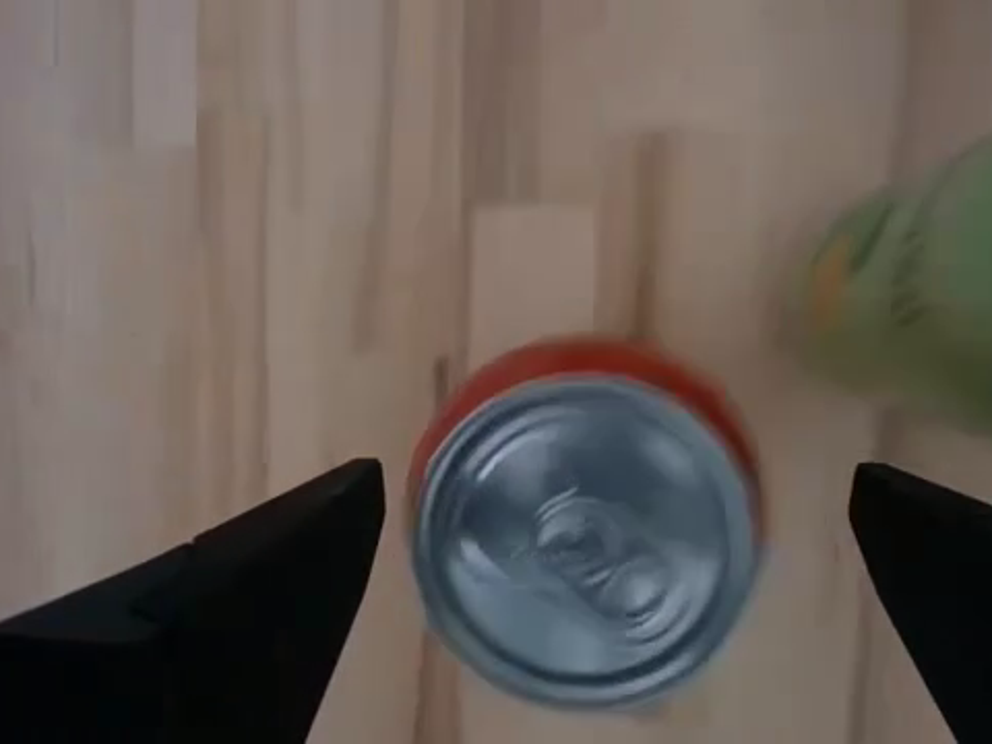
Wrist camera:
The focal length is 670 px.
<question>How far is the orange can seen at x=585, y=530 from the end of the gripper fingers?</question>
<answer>0.9 centimeters</answer>
